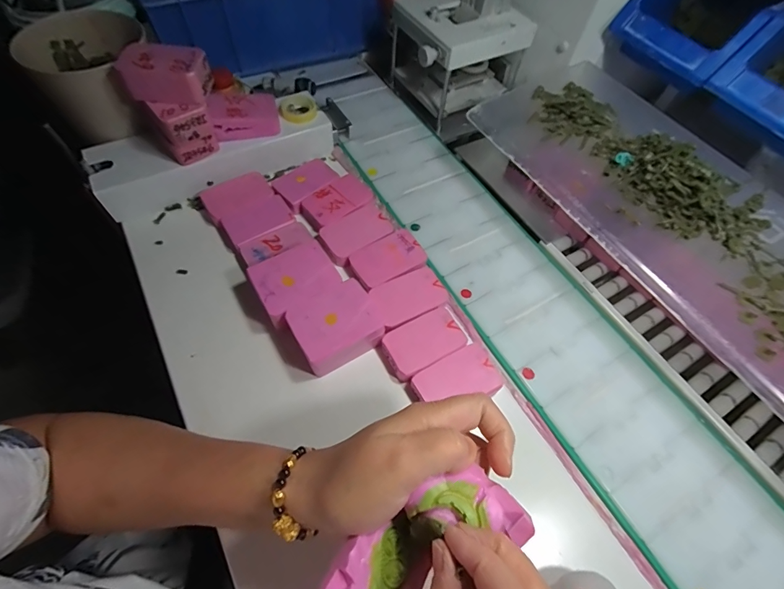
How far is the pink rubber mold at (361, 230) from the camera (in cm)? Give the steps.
Edge pixels: (326, 251), (382, 212)
Actual size ≈ 7.2 cm
Apparent size = √((382 − 326)² + (251 − 212)²) = 68 px
Focal length ≈ 390 px
Distance = focal length × actual size / apparent size = 390 × 7.2 / 68 = 41.3 cm
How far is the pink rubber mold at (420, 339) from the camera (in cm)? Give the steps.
Edge pixels: (388, 361), (456, 319)
Actual size ≈ 7.3 cm
Apparent size = √((456 − 388)² + (361 − 319)²) = 80 px
Distance = focal length × actual size / apparent size = 390 × 7.3 / 80 = 35.6 cm
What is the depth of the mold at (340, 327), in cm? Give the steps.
Edge pixels: (298, 345), (375, 304)
Actual size ≈ 7.8 cm
Apparent size = √((375 − 298)² + (345 − 304)²) = 87 px
Distance = focal length × actual size / apparent size = 390 × 7.8 / 87 = 35.0 cm
